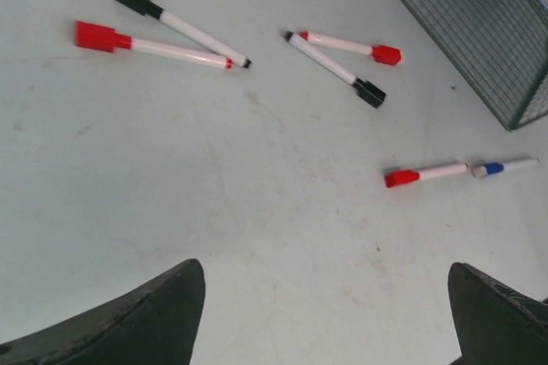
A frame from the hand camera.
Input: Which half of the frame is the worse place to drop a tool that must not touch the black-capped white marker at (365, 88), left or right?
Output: right
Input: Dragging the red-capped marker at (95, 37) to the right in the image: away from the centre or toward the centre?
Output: toward the centre
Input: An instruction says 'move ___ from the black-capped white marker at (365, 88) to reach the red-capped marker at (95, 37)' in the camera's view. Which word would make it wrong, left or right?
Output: right
